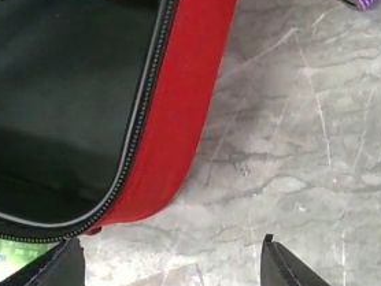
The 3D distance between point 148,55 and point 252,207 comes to 4.2 inches.
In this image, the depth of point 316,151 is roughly 10.3 inches.
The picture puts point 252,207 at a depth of 10.5 inches.
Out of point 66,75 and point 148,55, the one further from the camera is point 66,75.
